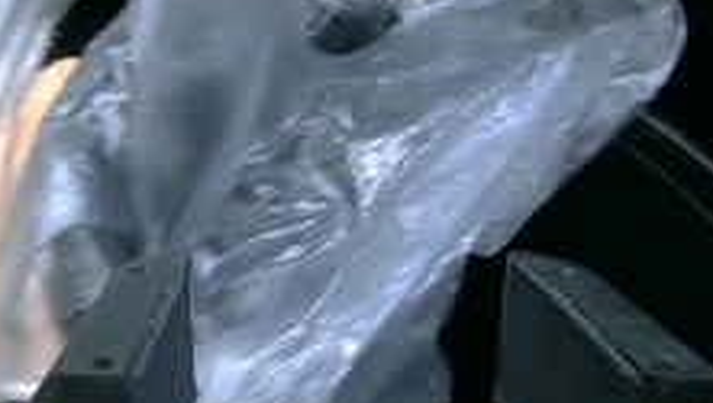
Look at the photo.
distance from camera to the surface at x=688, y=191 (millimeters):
284
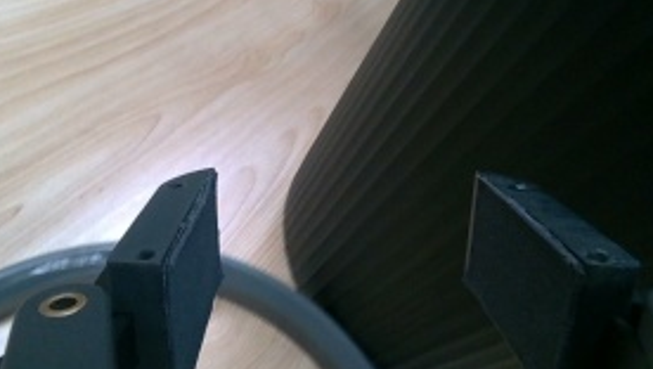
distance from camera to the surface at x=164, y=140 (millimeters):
303
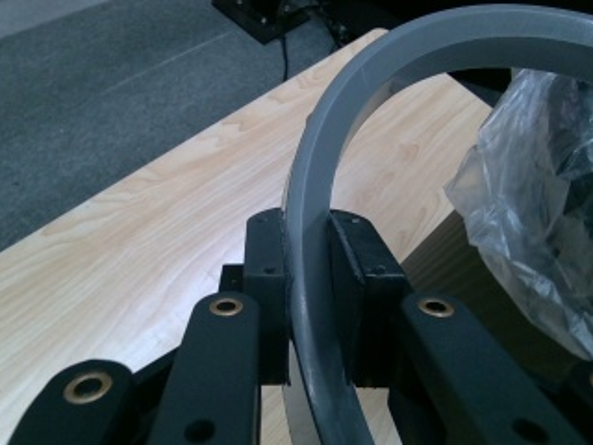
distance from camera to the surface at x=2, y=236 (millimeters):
975
